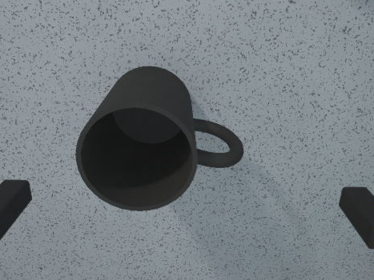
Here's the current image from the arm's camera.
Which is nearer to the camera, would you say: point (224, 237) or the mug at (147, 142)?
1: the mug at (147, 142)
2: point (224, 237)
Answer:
1
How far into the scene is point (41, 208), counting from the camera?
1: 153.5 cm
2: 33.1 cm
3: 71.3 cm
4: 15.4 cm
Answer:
2
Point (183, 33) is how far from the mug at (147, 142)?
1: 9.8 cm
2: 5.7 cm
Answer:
1
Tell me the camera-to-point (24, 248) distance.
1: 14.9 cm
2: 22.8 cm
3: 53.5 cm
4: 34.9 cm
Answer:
4
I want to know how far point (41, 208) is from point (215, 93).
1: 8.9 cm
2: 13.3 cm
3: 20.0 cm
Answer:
3
